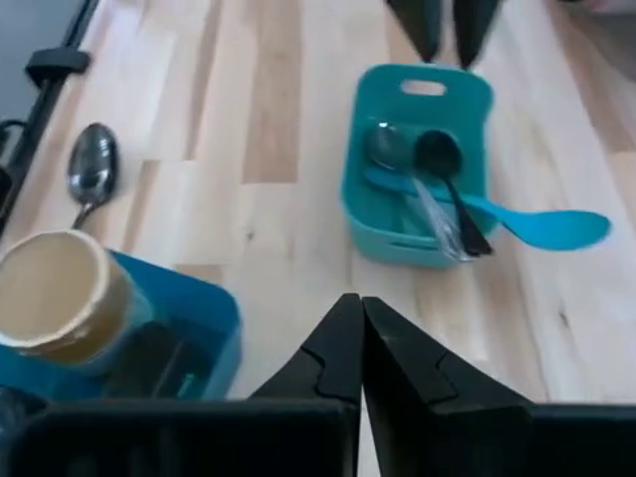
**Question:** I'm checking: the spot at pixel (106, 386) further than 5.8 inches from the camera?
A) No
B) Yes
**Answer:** B)

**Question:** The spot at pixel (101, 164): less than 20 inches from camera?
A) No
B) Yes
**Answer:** B)

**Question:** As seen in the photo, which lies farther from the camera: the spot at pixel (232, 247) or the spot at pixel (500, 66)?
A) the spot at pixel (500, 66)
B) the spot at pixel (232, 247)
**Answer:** A)

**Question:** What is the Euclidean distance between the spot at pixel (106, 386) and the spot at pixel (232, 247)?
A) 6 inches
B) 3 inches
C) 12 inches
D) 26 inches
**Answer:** A)

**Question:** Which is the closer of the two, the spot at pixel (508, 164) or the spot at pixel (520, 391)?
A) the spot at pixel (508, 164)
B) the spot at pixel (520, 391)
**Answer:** B)

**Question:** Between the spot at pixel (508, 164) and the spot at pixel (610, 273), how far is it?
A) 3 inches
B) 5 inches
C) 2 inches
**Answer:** B)

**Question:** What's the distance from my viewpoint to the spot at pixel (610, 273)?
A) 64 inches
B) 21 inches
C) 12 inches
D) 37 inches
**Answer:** C)

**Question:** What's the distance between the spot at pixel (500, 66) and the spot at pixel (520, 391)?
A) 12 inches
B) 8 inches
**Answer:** A)

